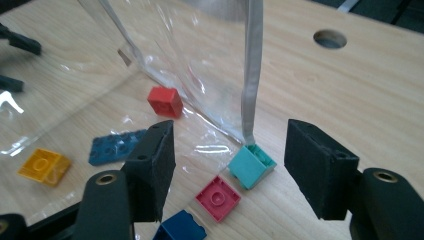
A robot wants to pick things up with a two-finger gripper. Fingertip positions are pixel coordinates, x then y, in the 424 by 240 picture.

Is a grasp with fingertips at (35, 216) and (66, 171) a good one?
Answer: No

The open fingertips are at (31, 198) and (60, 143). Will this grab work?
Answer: Yes

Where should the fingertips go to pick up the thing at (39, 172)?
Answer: [[30, 198], [66, 144]]

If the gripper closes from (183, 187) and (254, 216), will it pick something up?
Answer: Yes

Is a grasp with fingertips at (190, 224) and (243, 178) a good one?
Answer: No

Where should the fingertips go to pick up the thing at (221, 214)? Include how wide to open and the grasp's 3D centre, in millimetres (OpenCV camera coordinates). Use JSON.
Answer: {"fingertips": [[194, 177], [244, 227]], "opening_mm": 67, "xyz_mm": [6, 78, 210]}

